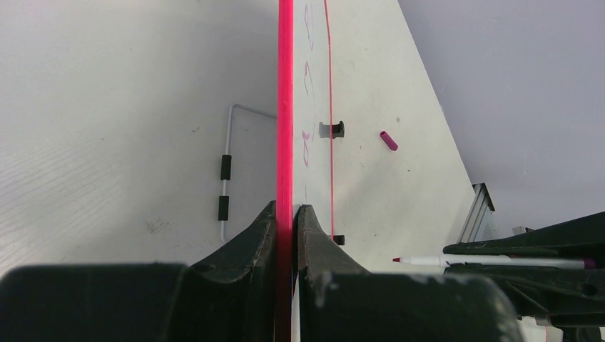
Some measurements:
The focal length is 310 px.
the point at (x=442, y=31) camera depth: 64.9 centimetres
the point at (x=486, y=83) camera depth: 65.7 centimetres
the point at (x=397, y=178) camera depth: 54.8 centimetres
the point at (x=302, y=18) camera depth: 14.6 centimetres
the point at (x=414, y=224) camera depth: 57.1 centimetres
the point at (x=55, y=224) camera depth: 23.1 centimetres
